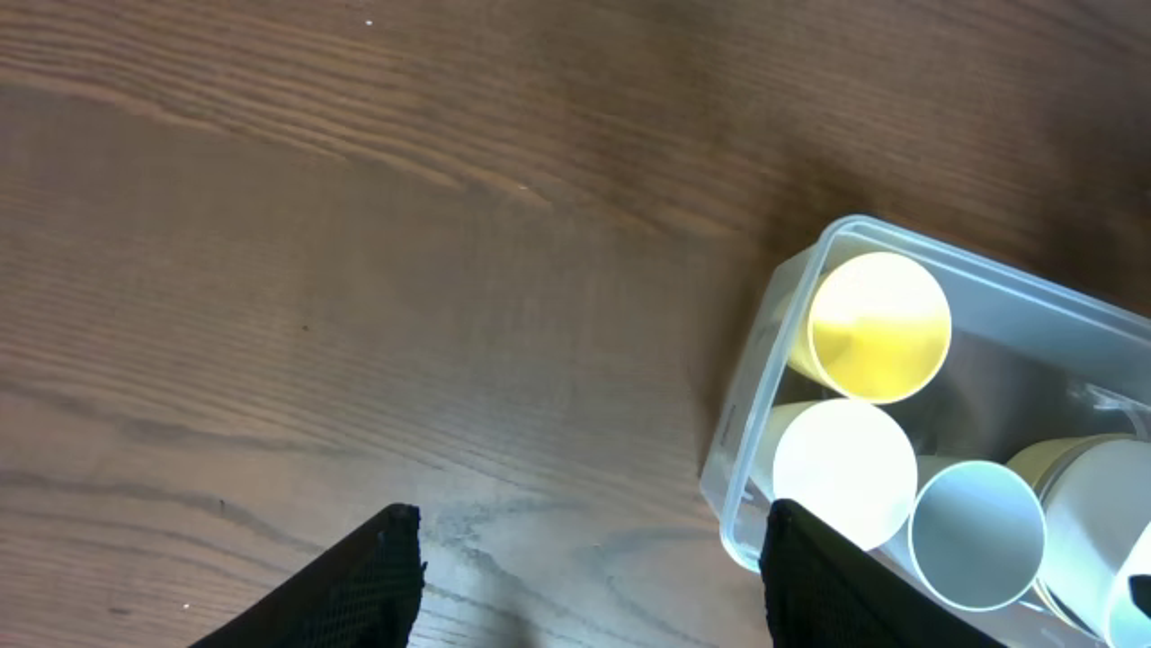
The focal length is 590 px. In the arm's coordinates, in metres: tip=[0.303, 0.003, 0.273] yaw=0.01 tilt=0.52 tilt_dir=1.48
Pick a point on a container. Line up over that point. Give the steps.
Container: pixel (1045, 375)
Going straight down, the gripper lands at: (552, 402)
Gap right in the image ≈ 0.333 m
Gap up in the image ≈ 0.020 m
Image right, in the arm's axes = (cos(yaw), sin(yaw)) = (cos(0.01), sin(0.01)) = (1.000, 0.010)
Image up, in the arm's axes = (-sin(yaw), cos(yaw)) = (-0.010, 1.000)
Move = gap right × image right + gap up × image up = 0.333 × (1.000, 0.010) + 0.020 × (-0.010, 1.000) = (0.333, 0.023) m
Goal = tip + move = (0.303, 0.003) + (0.333, 0.023) = (0.636, 0.026) m
Distance to move = √(0.333² + 0.023²) = 0.334 m
Lined up before moving (within 0.02 m)? 0.334 ≥ 0.02, so no
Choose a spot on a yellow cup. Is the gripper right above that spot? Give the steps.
Yellow cup: pixel (873, 342)
Going straight down, the gripper lands at: (552, 402)
Gap right in the image ≈ 0.177 m
Gap up in the image ≈ 0.038 m
Image right, in the arm's axes = (cos(yaw), sin(yaw)) = (cos(0.01), sin(0.01)) = (1.000, 0.010)
Image up, in the arm's axes = (-sin(yaw), cos(yaw)) = (-0.010, 1.000)
Move = gap right × image right + gap up × image up = 0.177 × (1.000, 0.010) + 0.038 × (-0.010, 1.000) = (0.177, 0.040) m
Goal = tip + move = (0.303, 0.003) + (0.177, 0.040) = (0.480, 0.043) m
Distance to move = √(0.177² + 0.040²) = 0.181 m
Lined up (within 0.02 m)? 0.181 ≥ 0.02, so no
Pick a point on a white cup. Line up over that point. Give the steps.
White cup: pixel (968, 540)
Going straight down, the gripper lands at: (552, 402)
Gap right in the image ≈ 0.235 m
Gap up in the image ≈ -0.072 m
Image right, in the arm's axes = (cos(yaw), sin(yaw)) = (cos(0.01), sin(0.01)) = (1.000, 0.010)
Image up, in the arm's axes = (-sin(yaw), cos(yaw)) = (-0.010, 1.000)
Move = gap right × image right + gap up × image up = 0.235 × (1.000, 0.010) + (-0.072) × (-0.010, 1.000) = (0.236, -0.070) m
Goal = tip + move = (0.303, 0.003) + (0.236, -0.070) = (0.539, -0.067) m
Distance to move = √(0.236² + (-0.070)²) = 0.246 m
Lined up before moving (within 0.02 m)? 0.246 ≥ 0.02, so no
